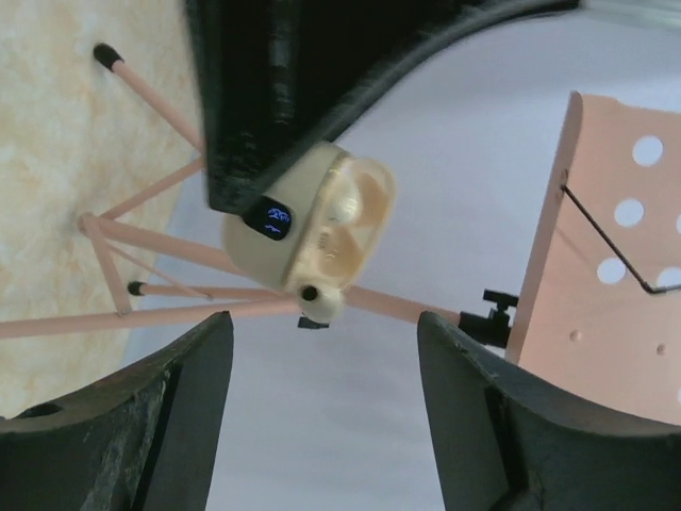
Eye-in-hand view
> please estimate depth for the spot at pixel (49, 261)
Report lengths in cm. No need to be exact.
Maybe 46 cm.
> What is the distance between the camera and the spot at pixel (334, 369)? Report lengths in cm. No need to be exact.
Roughly 66 cm.
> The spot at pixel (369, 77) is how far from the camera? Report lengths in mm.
The spot at pixel (369, 77) sits about 113 mm away.
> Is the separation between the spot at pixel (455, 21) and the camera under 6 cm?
No.
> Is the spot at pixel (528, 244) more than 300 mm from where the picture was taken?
Yes.
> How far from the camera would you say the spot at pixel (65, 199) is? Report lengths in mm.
Roughly 459 mm from the viewpoint.
